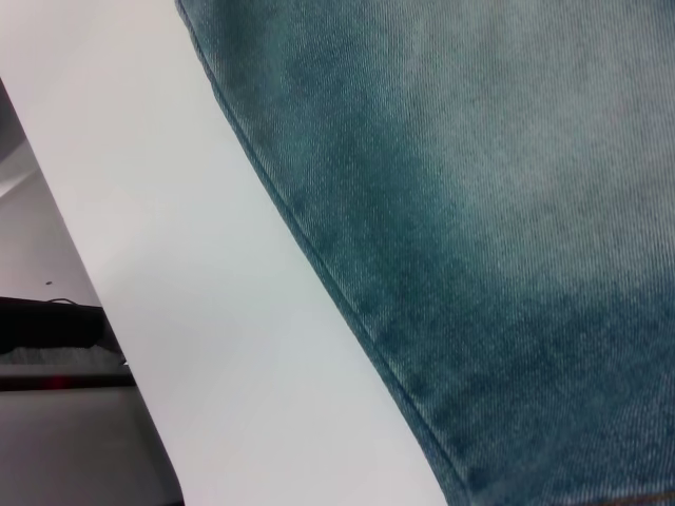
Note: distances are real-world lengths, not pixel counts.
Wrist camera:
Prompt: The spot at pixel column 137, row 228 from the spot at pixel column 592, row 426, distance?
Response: About 210 mm, straight-line.

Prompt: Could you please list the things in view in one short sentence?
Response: There is a piece of blue denim clothing on a white surface, with a dark object and grey surfaces at the left edge.

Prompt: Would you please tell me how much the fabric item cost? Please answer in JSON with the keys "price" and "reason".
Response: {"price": null, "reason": "I'm sorry, but the price can't be told from the photo."}

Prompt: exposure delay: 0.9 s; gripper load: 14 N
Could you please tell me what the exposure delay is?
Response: It is 0.9 s.

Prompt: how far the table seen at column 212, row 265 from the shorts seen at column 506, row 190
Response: I'd say 129 mm.

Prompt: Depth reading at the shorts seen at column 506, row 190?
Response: It's 219 mm away.

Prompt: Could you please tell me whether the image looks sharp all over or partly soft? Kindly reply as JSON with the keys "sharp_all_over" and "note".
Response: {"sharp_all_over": false, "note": "The image is somewhat soft and grainy in places."}

